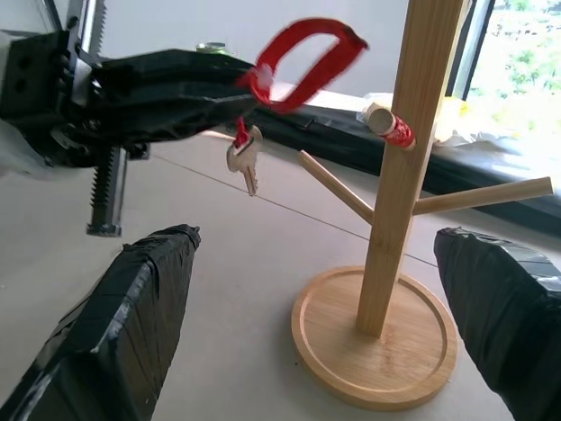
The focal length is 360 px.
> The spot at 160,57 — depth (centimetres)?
It's 14.3 centimetres away.
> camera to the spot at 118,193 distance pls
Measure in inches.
The spot at 118,193 sits about 6.7 inches away.
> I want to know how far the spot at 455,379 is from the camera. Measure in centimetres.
About 25.0 centimetres.
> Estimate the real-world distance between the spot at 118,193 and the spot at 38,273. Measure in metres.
0.234 metres
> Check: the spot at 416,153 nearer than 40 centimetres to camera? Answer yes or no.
yes
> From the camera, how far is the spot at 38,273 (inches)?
About 13.1 inches.
